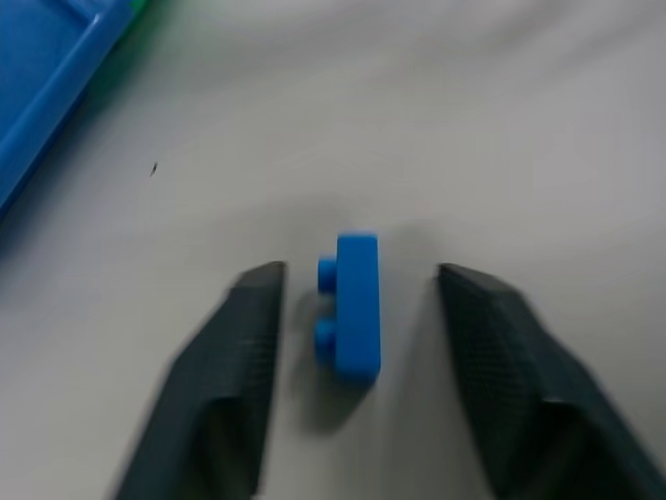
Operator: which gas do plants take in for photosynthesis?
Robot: Carbon dioxide
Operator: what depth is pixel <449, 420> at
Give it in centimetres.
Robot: 8.8 cm
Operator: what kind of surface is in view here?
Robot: It's a plain, smooth, light grey or off-white surface.
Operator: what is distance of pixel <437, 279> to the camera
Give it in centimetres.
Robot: 10.2 cm
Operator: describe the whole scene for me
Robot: A small blue brick with two studs lies on its side on a pale surface, between two dark gripper fingers. Part of a blue object with a raised edge shows in the top left corner, with a bit of green next to it. There's also a tiny dark speck on the surface.
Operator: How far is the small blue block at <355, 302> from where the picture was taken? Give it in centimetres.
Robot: 9.4 cm
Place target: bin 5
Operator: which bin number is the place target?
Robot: Bin 5
